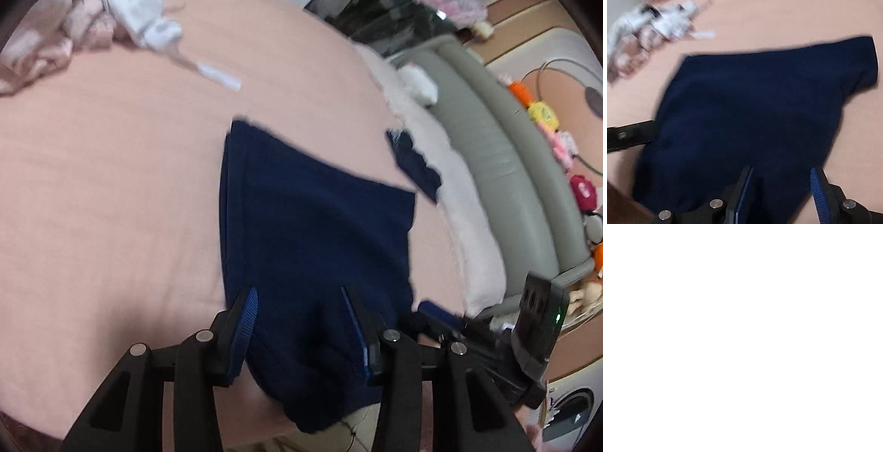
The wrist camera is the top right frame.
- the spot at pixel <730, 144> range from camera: 6.0 in
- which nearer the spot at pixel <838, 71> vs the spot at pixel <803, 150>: The spot at pixel <803, 150>
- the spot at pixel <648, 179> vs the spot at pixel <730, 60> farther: The spot at pixel <730, 60>
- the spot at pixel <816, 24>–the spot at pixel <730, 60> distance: 6.1 in
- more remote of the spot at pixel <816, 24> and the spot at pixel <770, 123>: The spot at pixel <816, 24>
